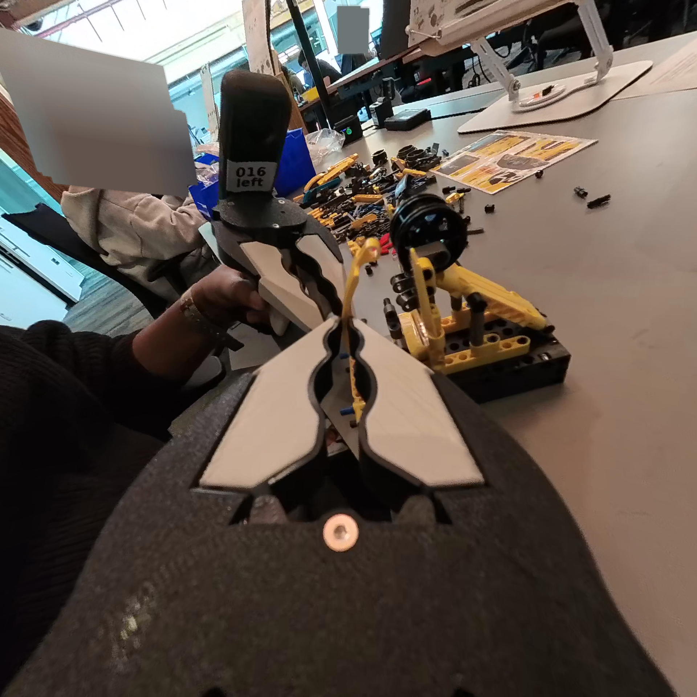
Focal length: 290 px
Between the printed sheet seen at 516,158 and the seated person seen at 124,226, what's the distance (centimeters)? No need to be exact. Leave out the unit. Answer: 121
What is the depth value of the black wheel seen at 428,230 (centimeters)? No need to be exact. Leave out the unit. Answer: 13
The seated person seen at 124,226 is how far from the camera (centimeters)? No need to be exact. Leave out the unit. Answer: 103
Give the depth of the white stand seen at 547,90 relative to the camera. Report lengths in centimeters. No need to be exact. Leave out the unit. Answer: 46
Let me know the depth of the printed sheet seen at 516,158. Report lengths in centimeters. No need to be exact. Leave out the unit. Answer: 38
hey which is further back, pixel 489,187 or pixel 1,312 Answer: pixel 1,312
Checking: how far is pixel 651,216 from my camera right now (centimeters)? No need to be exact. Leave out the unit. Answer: 23
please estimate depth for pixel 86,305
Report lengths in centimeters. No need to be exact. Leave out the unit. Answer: 413
